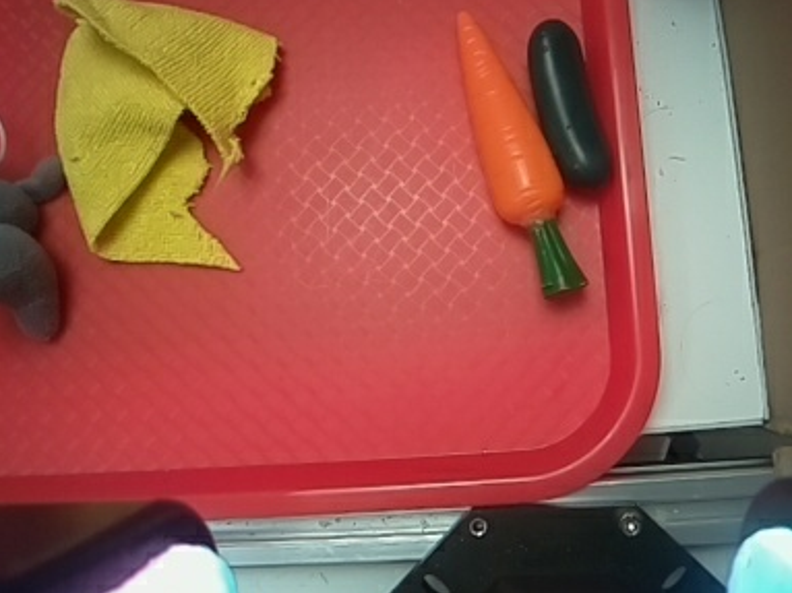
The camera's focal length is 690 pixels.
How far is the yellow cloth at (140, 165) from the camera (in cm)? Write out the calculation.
Physical span ~ 10.8 cm
Edges: (122, 263), (170, 6)
Span in pixels = sqrt((170 - 122)**2 + (263 - 6)**2) = 261 px
Distance = focal length * physical span / span in pixels = 690 * 10.8 / 261 = 28.6 cm
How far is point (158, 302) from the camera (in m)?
0.288
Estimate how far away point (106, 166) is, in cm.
27.5
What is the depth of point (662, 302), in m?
0.293
